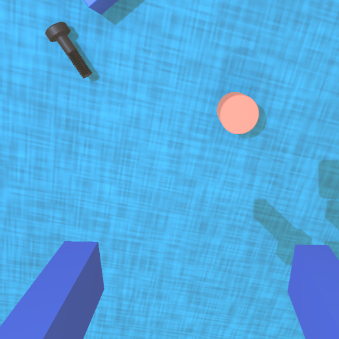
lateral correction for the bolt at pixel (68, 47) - left
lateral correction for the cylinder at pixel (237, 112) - right
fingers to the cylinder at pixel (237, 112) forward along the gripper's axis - 9 inches
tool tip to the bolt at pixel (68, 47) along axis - 9 inches
